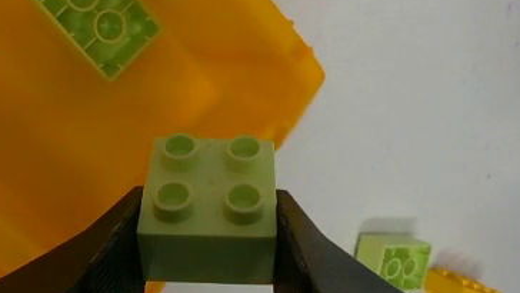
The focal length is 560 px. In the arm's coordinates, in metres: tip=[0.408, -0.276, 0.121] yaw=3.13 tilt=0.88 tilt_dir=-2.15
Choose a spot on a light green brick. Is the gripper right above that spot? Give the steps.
Light green brick: at (209, 209)
Spot straight below the gripper: (209, 197)
Error right in the picture: about -0.010 m
Error up in the picture: about 0.003 m
Picture right, in the arm's axes = (cos(yaw), sin(yaw)) = (cos(3.13), sin(3.13)) = (-1.000, 0.012)
Picture up, in the arm's axes = (-sin(yaw), cos(yaw)) = (-0.012, -1.000)
Move = error right * picture right + error up * picture up = -0.010 * (-1.000, 0.012) + 0.003 * (-0.012, -1.000) = (0.010, -0.003) m
Target = tip + move = (0.408, -0.276) + (0.010, -0.003) = (0.418, -0.279) m
Length of the move = sqrt(0.010^2 + (-0.003)^2) = 0.010 m
Lined up (within 0.02 m)? 0.010 < 0.02, so yes
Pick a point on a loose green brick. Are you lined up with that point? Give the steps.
Loose green brick: at (395, 260)
Spot straight below the gripper: (209, 197)
Error right in the picture: about 0.192 m
Error up in the picture: about -0.096 m
Picture right, in the arm's axes = (cos(yaw), sin(yaw)) = (cos(3.13), sin(3.13)) = (-1.000, 0.012)
Picture up, in the arm's axes = (-sin(yaw), cos(yaw)) = (-0.012, -1.000)
Move = error right * picture right + error up * picture up = 0.192 * (-1.000, 0.012) + (-0.096) * (-0.012, -1.000) = (-0.191, 0.098) m
Target = tip + move = (0.408, -0.276) + (-0.191, 0.098) = (0.217, -0.178) m
Length of the move = sqrt((-0.191)^2 + 0.098^2) = 0.215 m
Lined up (within 0.02 m)? 0.215 >= 0.02, so no
